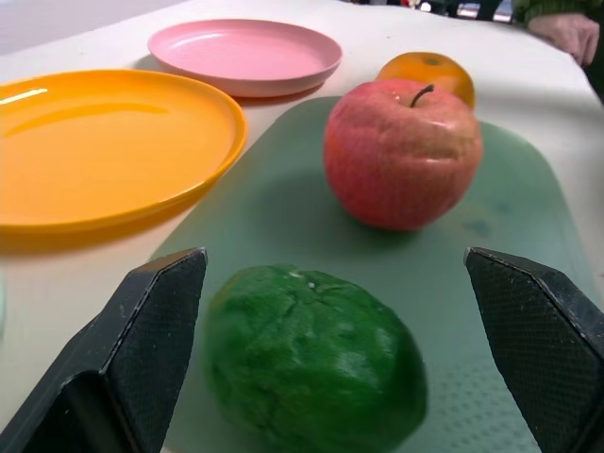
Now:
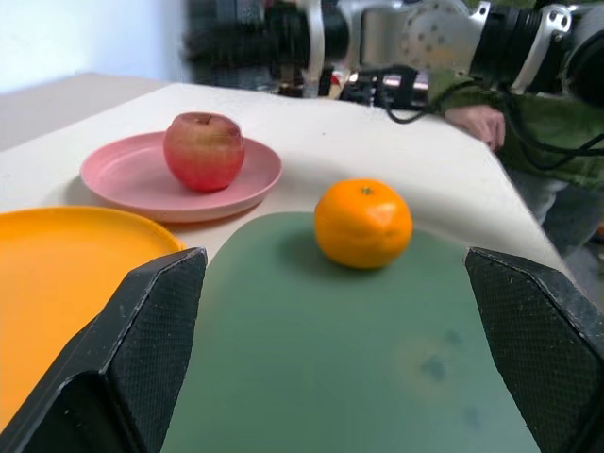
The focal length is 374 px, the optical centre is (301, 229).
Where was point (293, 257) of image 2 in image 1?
hidden
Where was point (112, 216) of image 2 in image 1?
[179, 83]
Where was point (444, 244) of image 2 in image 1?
[507, 136]
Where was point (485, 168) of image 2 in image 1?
[566, 77]
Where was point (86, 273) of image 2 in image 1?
[156, 128]
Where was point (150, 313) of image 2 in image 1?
on the gripper
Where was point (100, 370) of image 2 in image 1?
on the gripper
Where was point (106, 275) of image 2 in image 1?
[173, 131]
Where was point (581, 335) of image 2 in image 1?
on the gripper
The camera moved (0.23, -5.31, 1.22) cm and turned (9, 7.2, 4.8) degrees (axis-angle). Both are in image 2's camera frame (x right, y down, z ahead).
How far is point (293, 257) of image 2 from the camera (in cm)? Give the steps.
In image 1: hidden, so can't triangulate
Depth ≈ 29.6 cm
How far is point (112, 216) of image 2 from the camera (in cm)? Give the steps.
In image 1: (179, 83)
Lens distortion: small
Without the rotation = (179, 83) rotated by (-9, -7.2, -4.8) degrees = (122, 154)
Parallax in y = 154 - 216 = -62 px
Pixels from centre = 154 - 229 = -75 px
Depth = (focal length * move down - pixels from centre * move ahead) / parallax = (374 * (-5.31) - (-75) * 1.22) / (-62) = (-1985.94 - (-91.5)) / (-62) = -1894.44 / (-62) = 30.6 cm
